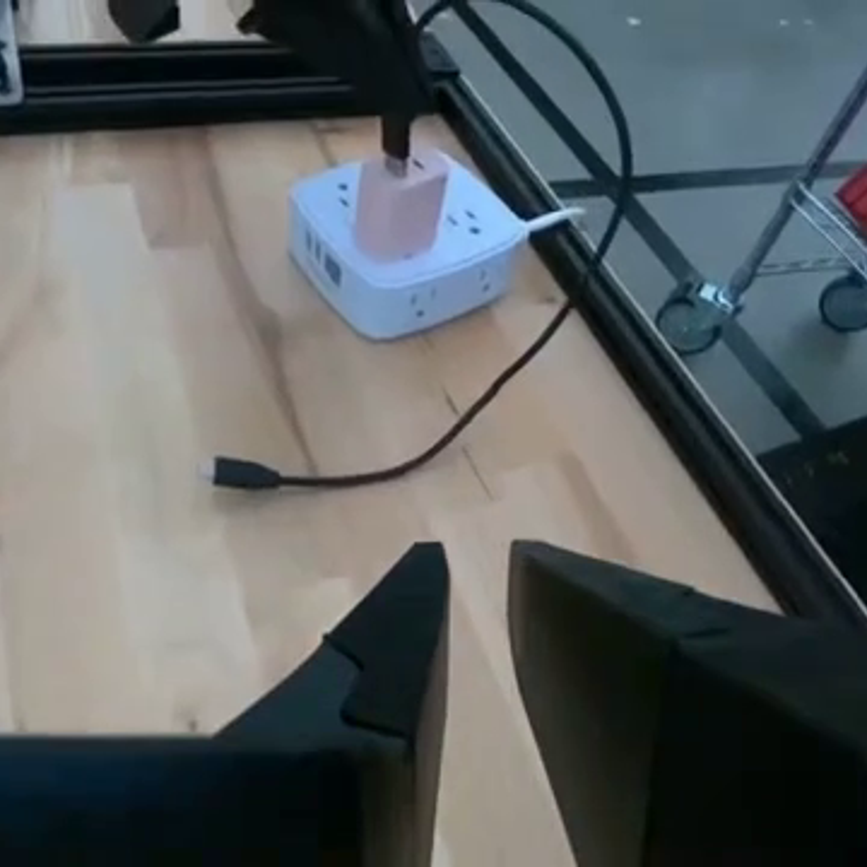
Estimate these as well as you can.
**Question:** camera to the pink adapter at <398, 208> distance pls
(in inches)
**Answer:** 14.8 in

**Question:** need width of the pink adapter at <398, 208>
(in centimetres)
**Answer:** 4.3 cm

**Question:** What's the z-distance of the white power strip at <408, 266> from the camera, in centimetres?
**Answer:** 39.4 cm

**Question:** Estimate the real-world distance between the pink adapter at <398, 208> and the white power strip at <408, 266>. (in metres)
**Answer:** 0.031 m

